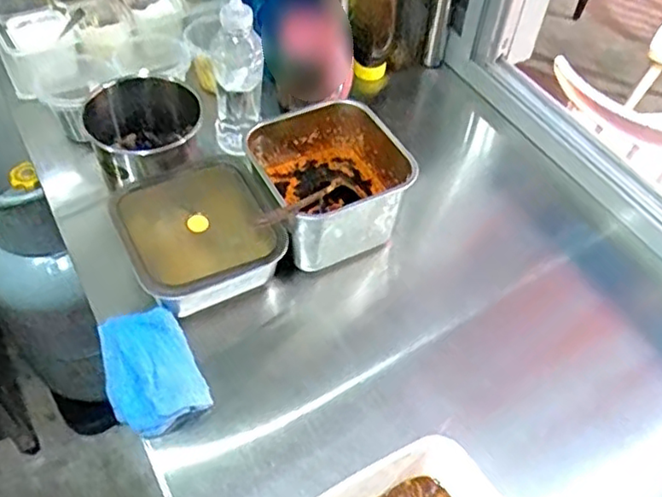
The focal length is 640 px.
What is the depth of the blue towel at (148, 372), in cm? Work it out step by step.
Endpoints: (116, 316), (169, 430)
Physical size ≈ 13.7 cm
Size in pixels = √((169 − 116)² + (430 − 316)²) = 126 px
Distance from the camera = focal length × physical size / size in pixels = 640 × 13.7 / 126 = 69.6 cm
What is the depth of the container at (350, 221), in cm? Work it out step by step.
Endpoints: (310, 106), (373, 248)
Physical size ≈ 19.5 cm
Size in pixels = √((373 − 310)² + (248 − 106)²) = 155 px
Distance from the camera = focal length × physical size / size in pixels = 640 × 19.5 / 155 = 80.5 cm
